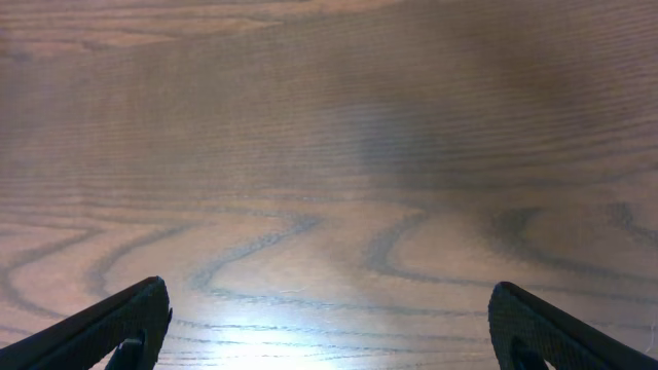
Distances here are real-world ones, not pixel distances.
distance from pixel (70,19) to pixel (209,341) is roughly 13.8 inches
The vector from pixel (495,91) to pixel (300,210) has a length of 7.0 inches.
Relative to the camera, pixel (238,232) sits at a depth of 10.6 inches.
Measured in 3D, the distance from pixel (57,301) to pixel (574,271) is 15.9 inches.
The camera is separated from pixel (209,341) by 10.1 inches.
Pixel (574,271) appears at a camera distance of 8.9 inches.
